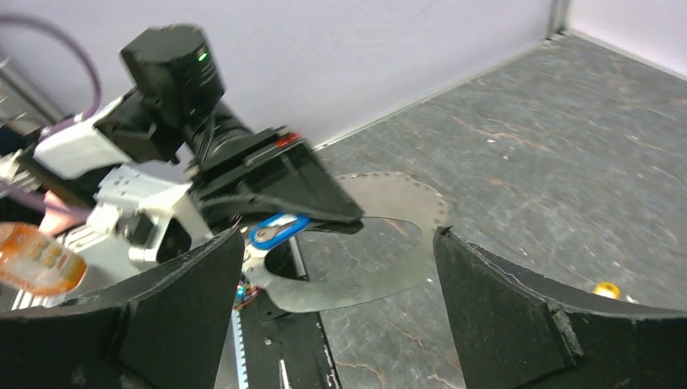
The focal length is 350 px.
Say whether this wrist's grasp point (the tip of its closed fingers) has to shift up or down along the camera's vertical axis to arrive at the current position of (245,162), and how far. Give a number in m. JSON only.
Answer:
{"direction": "up", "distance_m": 0.043}

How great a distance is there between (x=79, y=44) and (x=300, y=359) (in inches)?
23.45

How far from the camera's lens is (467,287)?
111 mm

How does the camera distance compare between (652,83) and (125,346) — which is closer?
(125,346)

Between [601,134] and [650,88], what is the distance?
0.138 meters

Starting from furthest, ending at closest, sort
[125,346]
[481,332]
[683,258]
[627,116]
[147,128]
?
[627,116]
[683,258]
[147,128]
[481,332]
[125,346]

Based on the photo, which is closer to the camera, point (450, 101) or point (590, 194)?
point (590, 194)

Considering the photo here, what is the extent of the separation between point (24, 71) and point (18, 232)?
0.868 feet

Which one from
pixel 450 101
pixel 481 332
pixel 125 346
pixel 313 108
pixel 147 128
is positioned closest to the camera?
pixel 125 346

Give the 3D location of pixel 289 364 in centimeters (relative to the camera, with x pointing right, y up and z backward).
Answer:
(-6.9, -22.2, -46.0)

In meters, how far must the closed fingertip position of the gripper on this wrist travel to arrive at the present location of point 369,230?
0.421

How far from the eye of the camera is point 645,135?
1.740ft

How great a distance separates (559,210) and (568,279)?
0.357ft

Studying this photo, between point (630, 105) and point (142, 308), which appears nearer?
point (142, 308)

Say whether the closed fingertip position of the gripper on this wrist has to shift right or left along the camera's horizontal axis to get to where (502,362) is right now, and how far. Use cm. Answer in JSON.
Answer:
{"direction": "right", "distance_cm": 4.2}

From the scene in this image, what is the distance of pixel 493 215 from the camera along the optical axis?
51.9 centimetres

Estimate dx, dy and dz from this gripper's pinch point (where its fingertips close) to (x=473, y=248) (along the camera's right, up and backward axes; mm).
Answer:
(45, 0, 35)

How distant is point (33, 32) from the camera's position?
52.9 cm

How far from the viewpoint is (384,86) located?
78.4 cm

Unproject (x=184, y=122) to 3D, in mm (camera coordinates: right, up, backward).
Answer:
(-137, 63, -303)

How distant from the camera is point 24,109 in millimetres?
562

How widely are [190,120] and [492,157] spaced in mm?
480

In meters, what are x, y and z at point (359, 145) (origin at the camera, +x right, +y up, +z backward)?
(0.035, 0.101, -0.709)

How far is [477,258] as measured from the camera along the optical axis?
106 millimetres

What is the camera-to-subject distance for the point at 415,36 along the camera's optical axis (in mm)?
729

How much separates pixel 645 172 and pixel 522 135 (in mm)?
175

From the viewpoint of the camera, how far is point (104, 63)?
58.6 cm
